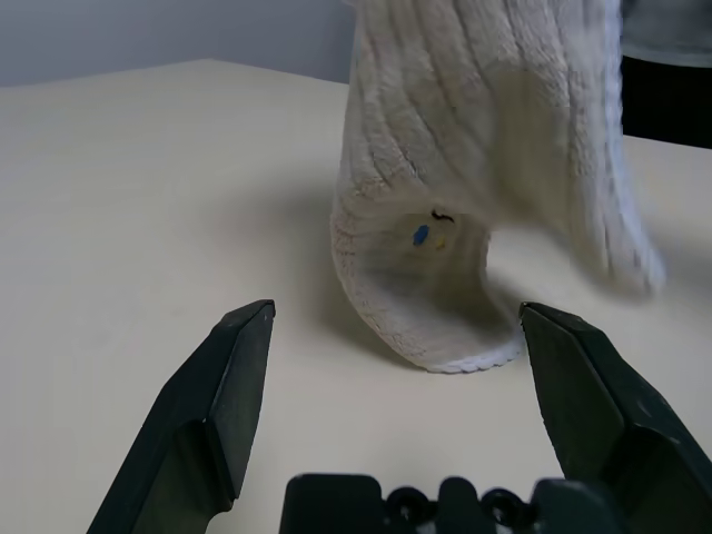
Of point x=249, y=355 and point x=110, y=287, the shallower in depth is point x=249, y=355.
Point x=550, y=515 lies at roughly 2 inches from the camera.
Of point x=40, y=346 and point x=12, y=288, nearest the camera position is point x=40, y=346.
